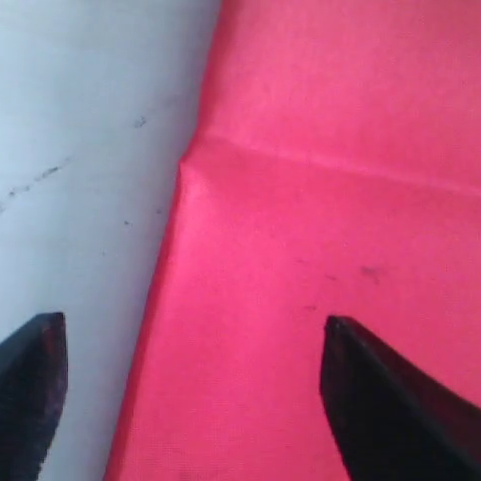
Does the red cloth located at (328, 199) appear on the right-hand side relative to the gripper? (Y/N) Y.
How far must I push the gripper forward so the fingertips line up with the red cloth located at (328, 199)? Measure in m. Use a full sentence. Projected onto the approach axis, the distance from the fingertips to the red cloth located at (328, 199) comes to 0.082 meters.
